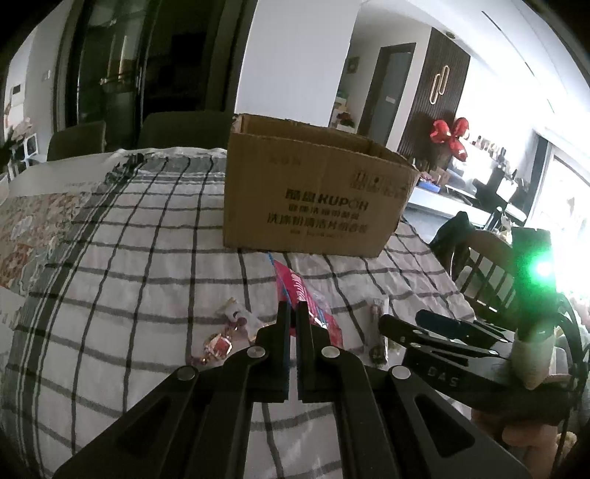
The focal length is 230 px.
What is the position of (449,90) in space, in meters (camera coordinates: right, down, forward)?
(1.801, -1.841, 1.630)

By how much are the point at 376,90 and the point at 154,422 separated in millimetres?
3798

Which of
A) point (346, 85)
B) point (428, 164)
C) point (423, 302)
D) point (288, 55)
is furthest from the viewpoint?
point (346, 85)

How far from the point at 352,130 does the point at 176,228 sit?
3.60 meters

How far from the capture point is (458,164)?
2.23 m

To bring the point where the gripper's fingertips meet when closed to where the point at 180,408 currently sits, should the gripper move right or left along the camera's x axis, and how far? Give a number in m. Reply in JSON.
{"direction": "left", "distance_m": 0.033}

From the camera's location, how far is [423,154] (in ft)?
7.26

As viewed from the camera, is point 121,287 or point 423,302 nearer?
point 121,287

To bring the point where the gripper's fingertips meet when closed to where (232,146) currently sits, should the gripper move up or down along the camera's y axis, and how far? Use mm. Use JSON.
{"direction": "up", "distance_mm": 137}

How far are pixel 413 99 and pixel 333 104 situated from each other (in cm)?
139.3

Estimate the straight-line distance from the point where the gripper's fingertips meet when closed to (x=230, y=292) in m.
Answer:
0.13

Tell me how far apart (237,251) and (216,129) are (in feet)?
1.78

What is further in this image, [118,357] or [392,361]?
[392,361]

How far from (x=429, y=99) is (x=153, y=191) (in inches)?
107.08

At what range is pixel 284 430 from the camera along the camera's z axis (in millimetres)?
139

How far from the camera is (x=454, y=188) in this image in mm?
2427

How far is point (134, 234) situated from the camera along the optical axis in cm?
27.0

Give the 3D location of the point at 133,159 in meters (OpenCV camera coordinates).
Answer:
(-0.426, -0.245, 0.462)

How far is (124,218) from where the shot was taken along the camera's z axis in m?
0.29

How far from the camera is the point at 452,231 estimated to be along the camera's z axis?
1.448ft

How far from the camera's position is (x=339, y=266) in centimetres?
30.4

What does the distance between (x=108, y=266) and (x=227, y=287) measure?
6.47 inches

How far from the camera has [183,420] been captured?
0.150 ft

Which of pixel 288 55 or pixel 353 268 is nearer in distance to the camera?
pixel 353 268

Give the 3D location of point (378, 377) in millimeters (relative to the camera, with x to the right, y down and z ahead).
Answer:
(31, 46, 68)

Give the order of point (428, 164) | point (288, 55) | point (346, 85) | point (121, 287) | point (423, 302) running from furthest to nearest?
1. point (346, 85)
2. point (428, 164)
3. point (288, 55)
4. point (423, 302)
5. point (121, 287)

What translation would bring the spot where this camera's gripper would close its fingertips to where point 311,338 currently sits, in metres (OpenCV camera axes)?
(0.008, 0.003, -0.039)
